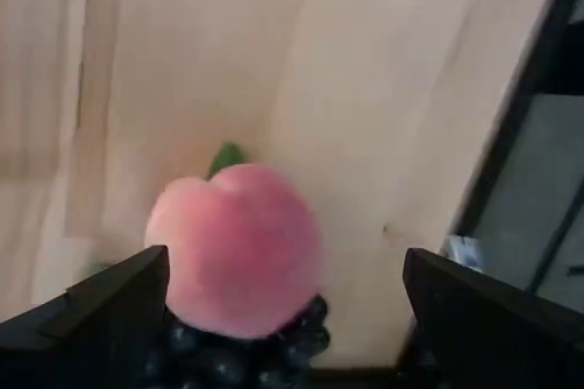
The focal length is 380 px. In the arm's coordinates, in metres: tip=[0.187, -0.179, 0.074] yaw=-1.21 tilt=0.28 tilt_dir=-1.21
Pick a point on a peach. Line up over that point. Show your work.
Peach: pixel (234, 249)
Where the gripper would land: (241, 193)
Offset right in the image ~ -0.007 m
Offset up in the image ~ -0.021 m
Image right, in the arm's axes = (cos(yaw), sin(yaw)) = (cos(-1.21), sin(-1.21)) = (0.353, -0.936)
Image up, in the arm's axes = (-sin(yaw), cos(yaw)) = (0.936, 0.353)
Move = offset right * image right + offset up * image up = -0.007 * (0.353, -0.936) + (-0.021) * (0.936, 0.353) = (-0.022, -0.001) m
Target = tip + move = (0.187, -0.179) + (-0.022, -0.001) = (0.165, -0.180) m
Distance to move = sqrt((-0.022)**2 + (-0.001)**2) = 0.022 m
Lined up before the move (within 0.02 m)? 0.022 >= 0.02, so no
